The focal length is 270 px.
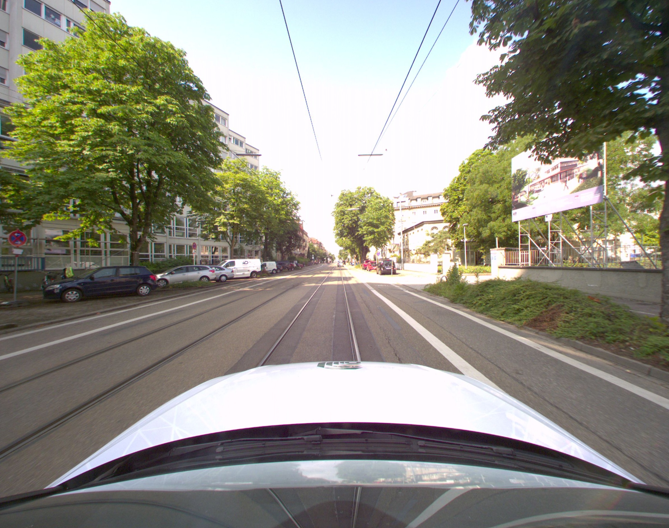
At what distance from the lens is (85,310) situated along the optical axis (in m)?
9.29

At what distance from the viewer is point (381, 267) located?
1099 inches

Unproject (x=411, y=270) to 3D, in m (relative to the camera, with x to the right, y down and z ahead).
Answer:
(9.73, 0.76, 33.60)

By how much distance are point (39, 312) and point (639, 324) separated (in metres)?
15.7

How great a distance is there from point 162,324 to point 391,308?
248 inches

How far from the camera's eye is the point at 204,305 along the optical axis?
9.71 metres

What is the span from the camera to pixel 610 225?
21.5 metres

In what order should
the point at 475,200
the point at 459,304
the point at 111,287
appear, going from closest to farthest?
the point at 459,304 → the point at 111,287 → the point at 475,200

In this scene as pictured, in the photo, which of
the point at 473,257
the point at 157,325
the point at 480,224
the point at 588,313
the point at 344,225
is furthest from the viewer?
the point at 344,225

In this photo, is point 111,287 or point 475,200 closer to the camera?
point 111,287

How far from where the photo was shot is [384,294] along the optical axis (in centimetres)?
1213

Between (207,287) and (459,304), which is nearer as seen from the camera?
(459,304)

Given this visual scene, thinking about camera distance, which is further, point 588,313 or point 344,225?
point 344,225

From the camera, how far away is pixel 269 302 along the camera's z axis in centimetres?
1017

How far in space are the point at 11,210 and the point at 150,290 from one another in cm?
579

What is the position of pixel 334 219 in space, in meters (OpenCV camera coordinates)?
(-0.05, -9.90, 59.88)

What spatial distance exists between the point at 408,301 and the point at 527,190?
9.59 m

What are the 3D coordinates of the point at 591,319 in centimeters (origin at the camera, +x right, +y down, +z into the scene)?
(514, 110, 532)

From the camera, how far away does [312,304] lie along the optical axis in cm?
941

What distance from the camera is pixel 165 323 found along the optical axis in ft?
22.6

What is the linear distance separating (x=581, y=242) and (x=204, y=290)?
18215 mm

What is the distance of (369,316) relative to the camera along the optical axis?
7.41 metres

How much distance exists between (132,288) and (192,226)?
29.8 meters
